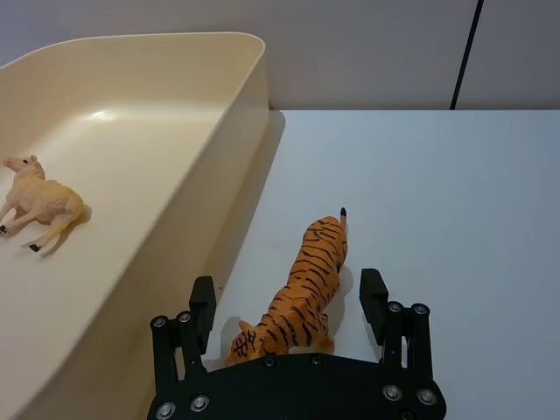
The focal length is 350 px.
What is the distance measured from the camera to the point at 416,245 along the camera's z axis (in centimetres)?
22.8

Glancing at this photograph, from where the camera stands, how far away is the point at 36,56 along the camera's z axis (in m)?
0.338

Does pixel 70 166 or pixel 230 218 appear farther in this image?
pixel 70 166

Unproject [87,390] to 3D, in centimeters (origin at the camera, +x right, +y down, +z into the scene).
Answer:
(-6.9, 6.5, 12.2)

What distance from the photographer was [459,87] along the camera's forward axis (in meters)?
0.324

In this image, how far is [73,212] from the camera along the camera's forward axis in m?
0.257

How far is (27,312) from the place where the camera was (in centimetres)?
22.3

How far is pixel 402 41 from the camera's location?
0.303m

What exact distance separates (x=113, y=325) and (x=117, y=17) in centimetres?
32.0

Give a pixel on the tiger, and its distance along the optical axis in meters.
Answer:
[318, 254], 0.164 meters

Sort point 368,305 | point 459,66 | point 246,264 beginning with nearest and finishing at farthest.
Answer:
point 368,305
point 246,264
point 459,66

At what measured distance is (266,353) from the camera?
0.138 metres

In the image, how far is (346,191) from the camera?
0.271 m

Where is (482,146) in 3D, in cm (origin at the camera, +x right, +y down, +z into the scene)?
(17.3, -5.4, 29.1)

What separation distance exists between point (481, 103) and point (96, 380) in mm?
374

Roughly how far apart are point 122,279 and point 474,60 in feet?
1.091

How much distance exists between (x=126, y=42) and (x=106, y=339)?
315 millimetres

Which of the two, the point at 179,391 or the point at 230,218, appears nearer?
the point at 179,391
